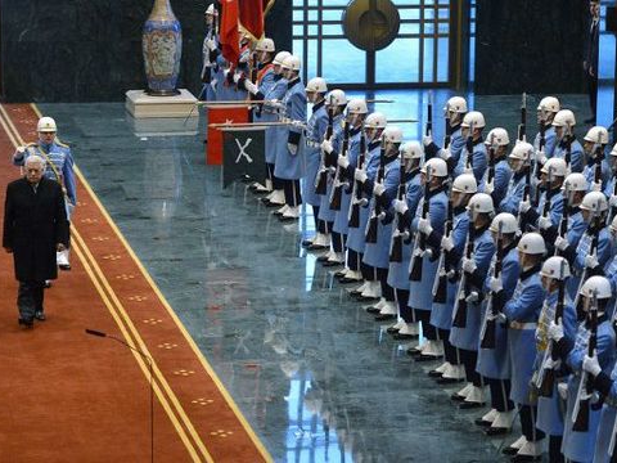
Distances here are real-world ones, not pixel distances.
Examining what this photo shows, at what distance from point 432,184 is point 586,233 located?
1564 mm

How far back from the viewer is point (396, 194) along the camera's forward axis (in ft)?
56.5

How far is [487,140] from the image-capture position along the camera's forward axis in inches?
690

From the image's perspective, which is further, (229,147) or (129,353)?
(229,147)

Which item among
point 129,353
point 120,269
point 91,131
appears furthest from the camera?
point 91,131

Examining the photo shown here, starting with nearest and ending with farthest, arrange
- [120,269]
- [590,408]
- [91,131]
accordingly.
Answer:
[590,408]
[120,269]
[91,131]

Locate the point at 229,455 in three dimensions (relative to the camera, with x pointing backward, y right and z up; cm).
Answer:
(-1381, -57, -163)

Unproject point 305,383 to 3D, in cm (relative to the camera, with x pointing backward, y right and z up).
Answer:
(-1559, -3, -125)

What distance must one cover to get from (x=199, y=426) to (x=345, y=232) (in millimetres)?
4571

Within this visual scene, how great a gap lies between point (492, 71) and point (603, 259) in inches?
628

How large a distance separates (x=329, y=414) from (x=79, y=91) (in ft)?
52.0

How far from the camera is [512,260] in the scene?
14.2 m

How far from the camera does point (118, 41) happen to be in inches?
1174

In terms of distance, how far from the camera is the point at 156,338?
16.7 metres

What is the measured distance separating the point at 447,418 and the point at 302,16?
17152 mm

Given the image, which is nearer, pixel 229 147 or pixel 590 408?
pixel 590 408

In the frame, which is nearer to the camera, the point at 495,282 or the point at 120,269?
the point at 495,282

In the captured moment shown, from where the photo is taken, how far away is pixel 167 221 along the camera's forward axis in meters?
21.3

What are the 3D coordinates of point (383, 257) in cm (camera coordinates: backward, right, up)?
(-1735, 69, -24)

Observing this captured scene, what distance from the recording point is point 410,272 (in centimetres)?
1613

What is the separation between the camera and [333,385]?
15546mm

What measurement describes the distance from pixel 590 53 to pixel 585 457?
16018mm

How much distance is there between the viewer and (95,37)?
29767mm
